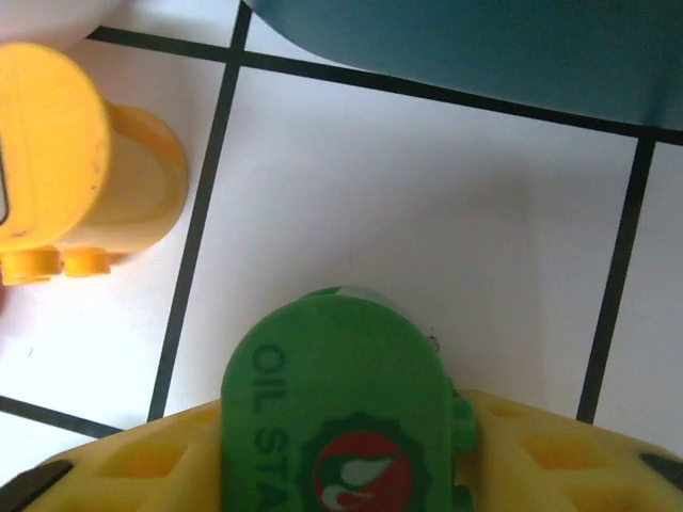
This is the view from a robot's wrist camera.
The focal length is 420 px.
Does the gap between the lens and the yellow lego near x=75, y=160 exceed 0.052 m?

yes

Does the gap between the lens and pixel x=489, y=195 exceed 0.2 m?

no

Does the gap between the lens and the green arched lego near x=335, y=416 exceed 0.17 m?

no

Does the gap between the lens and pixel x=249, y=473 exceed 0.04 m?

yes

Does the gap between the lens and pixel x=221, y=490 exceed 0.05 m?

yes

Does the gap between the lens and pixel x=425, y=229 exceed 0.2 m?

no

